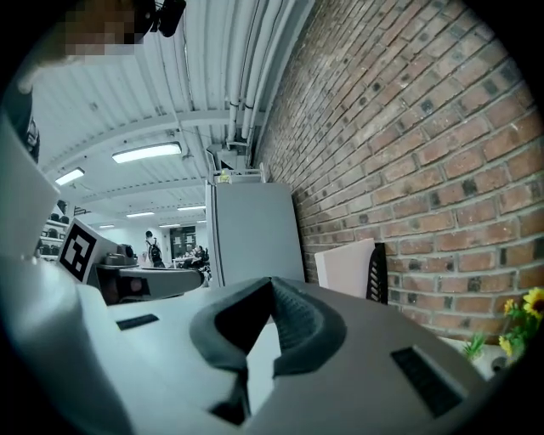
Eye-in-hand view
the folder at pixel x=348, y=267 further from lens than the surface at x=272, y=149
No

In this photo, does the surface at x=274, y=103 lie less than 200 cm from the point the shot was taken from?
Yes

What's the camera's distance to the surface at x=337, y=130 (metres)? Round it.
0.48

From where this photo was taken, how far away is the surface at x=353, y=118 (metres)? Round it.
0.39

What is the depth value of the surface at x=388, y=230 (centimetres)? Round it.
34

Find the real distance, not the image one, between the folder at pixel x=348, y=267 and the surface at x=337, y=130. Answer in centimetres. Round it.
56

